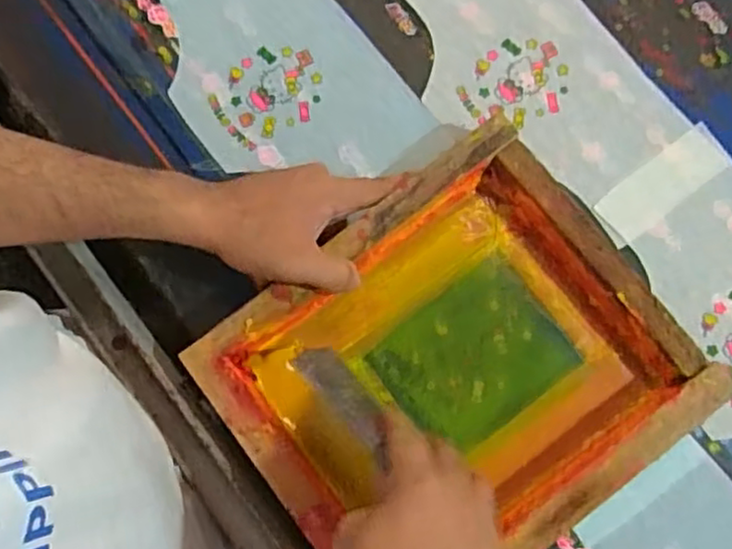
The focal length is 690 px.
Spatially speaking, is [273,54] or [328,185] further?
[273,54]

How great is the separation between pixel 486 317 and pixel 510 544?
16.1 cm

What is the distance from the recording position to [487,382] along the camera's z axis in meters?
0.50

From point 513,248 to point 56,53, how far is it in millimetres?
401

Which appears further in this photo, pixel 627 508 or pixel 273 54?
pixel 273 54

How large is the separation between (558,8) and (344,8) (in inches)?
6.91

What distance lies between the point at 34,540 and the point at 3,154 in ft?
0.72

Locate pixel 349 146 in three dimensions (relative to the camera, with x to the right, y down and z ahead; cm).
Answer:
(-1.2, -10.0, 54.6)

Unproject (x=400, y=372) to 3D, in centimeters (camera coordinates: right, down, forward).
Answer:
(2.5, 7.2, 50.3)

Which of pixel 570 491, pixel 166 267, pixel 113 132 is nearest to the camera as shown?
pixel 570 491

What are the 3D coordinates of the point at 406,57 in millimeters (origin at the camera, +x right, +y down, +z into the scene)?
(34, -176, 564)

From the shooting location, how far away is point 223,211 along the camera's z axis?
457 mm

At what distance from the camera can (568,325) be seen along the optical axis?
50.8 cm

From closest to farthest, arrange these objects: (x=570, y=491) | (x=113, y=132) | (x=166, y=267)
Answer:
(x=570, y=491) → (x=166, y=267) → (x=113, y=132)

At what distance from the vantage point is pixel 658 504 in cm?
47.5

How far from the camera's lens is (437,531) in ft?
1.07

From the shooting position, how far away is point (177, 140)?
1.838 feet

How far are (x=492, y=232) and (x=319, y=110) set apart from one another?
0.17 m

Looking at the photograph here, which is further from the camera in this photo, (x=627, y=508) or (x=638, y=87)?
(x=638, y=87)

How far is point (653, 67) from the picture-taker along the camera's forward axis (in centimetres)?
55.4

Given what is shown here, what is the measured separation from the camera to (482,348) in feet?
1.65

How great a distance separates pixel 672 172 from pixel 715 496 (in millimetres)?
246

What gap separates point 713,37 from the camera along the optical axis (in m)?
0.56
